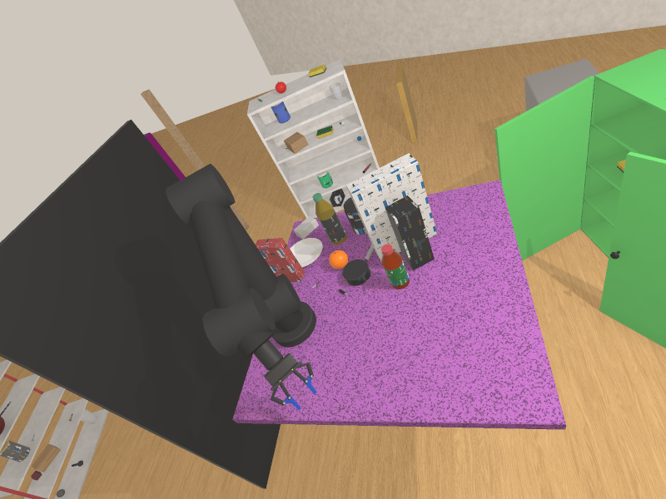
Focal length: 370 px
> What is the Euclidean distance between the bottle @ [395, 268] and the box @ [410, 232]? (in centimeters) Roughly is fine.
10 cm.
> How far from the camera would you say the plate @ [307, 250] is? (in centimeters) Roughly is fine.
133 cm.
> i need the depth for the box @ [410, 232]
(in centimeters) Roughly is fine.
100 cm.
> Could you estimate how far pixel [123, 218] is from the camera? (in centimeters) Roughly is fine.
118 cm.
